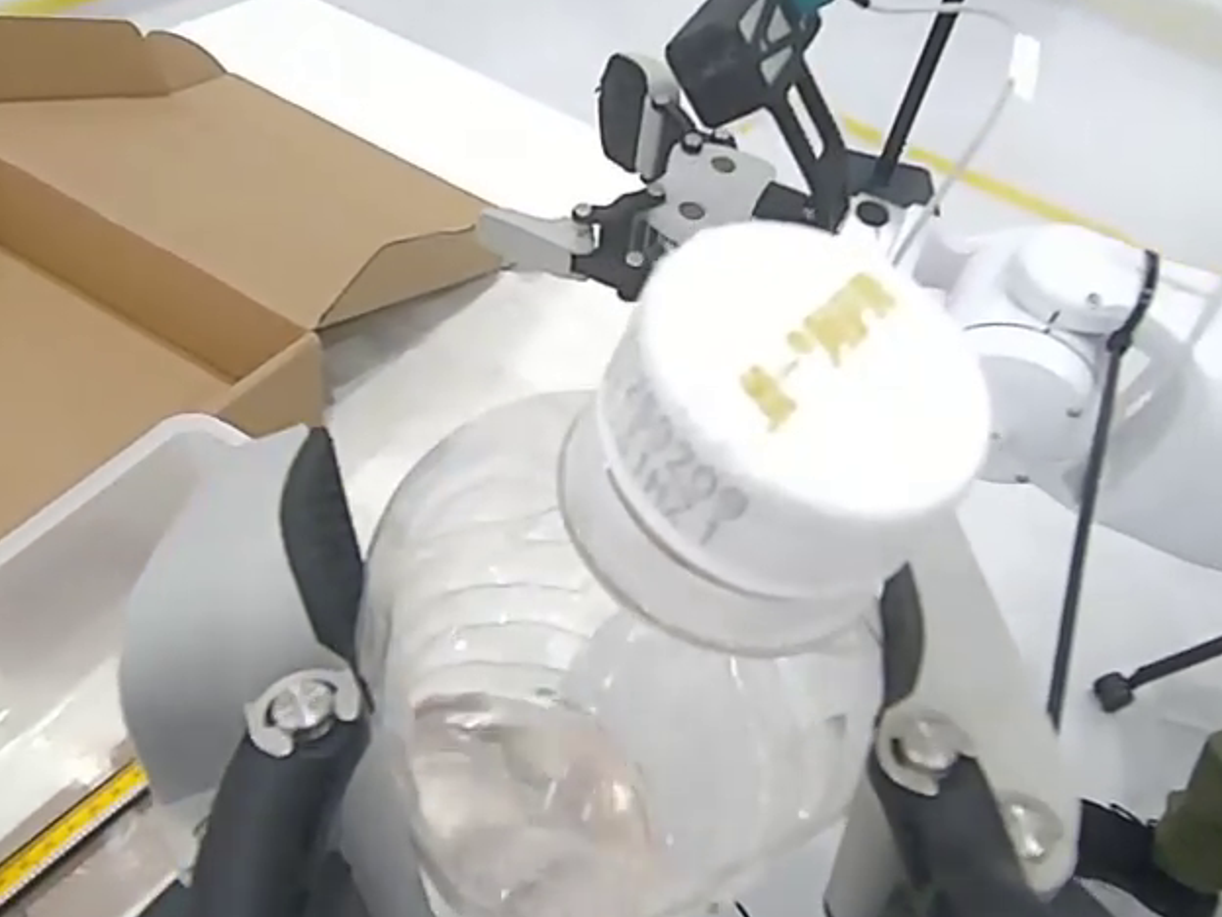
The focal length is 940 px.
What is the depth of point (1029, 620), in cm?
159.0
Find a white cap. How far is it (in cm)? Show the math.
Pixel: (794, 406)
Edges: (645, 293), (924, 530)
Span in the image = sqrt((924 - 645)^2 + (530 - 293)^2) = 366 px
Physical span ≈ 3.1 cm
Depth = focal length * physical span / span in the image = 940 * 3.1 / 366 = 8.0 cm
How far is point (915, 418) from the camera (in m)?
0.08
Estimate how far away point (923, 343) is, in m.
0.08
